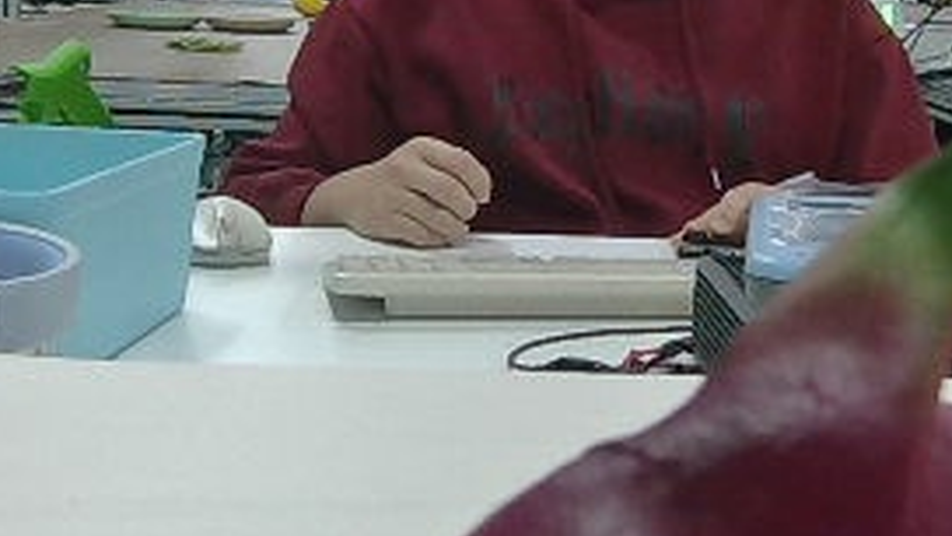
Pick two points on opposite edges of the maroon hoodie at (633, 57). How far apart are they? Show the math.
Physical size ~ 55.4 cm
Edge pixels: (291, 70), (900, 48)
Size in pixels = sqrt((900 - 291)**2 + (70 - 48)**2) = 609 px
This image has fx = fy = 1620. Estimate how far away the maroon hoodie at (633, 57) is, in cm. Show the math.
Distance from the camera = focal length * physical size / size in pixels = 1620 * 55.4 / 609 = 147.4 cm
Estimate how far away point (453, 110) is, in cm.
141.0
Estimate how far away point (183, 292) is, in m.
0.952
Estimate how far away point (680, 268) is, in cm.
103.9
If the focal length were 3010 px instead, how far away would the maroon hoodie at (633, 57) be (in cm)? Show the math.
Distance from the camera = focal length * physical size / size in pixels = 3010 * 55.4 / 609 = 273.8 cm
